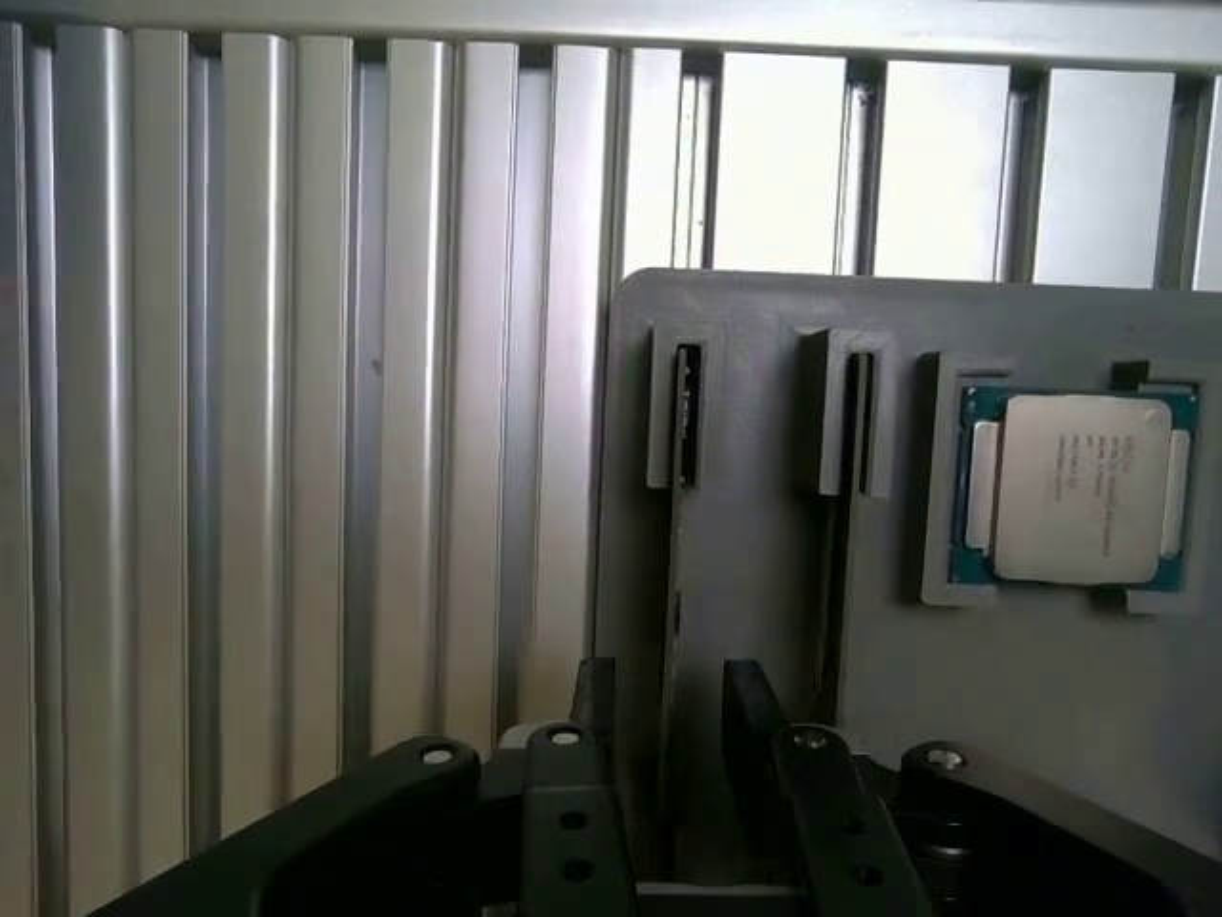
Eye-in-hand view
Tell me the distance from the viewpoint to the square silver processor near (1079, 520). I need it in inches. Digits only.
6.5
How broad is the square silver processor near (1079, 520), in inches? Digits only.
1.5
